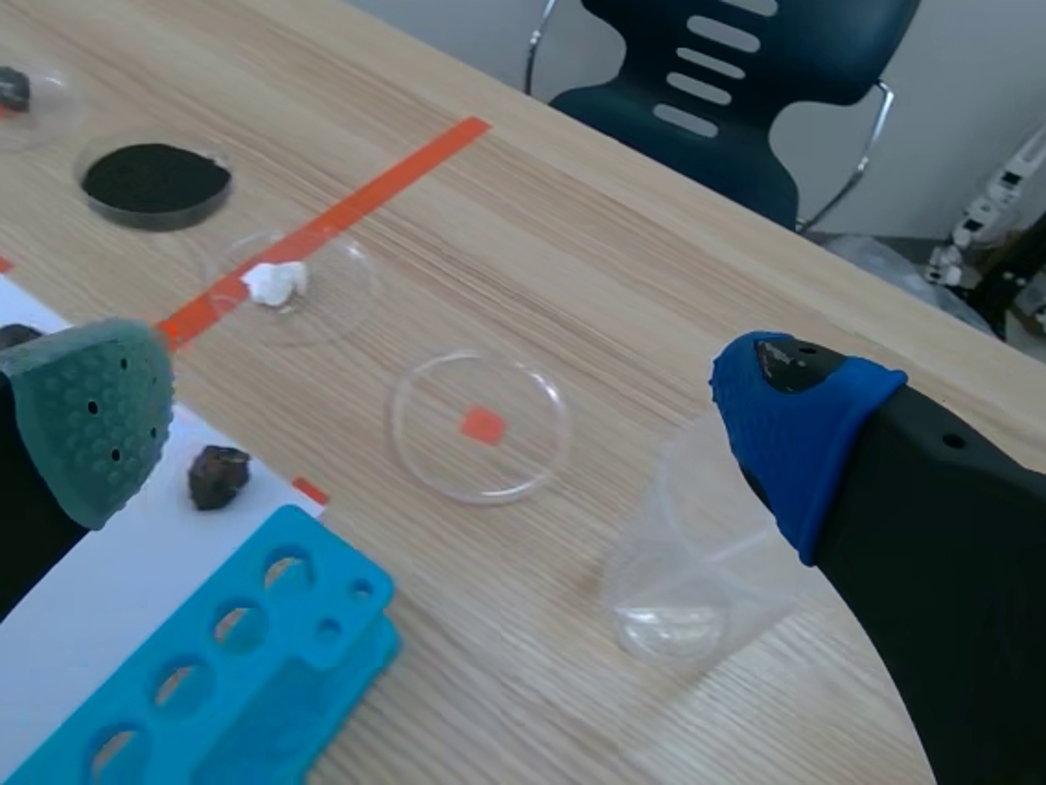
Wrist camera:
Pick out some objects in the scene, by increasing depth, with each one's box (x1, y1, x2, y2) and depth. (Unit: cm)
1. blue test tube rack: [7, 507, 400, 785], 21.4 cm
2. clear plastic cup: [602, 415, 827, 671], 24.5 cm
3. dark brown rock: [188, 446, 250, 510], 30.9 cm
4. clear petri dish: [389, 350, 571, 505], 37.5 cm
5. white crumpled piece: [241, 262, 308, 308], 39.3 cm
6. clear petri dish: [204, 230, 379, 346], 41.7 cm
7. clear petri dish: [74, 127, 234, 232], 42.1 cm
8. dish of black powder: [81, 144, 232, 228], 43.9 cm

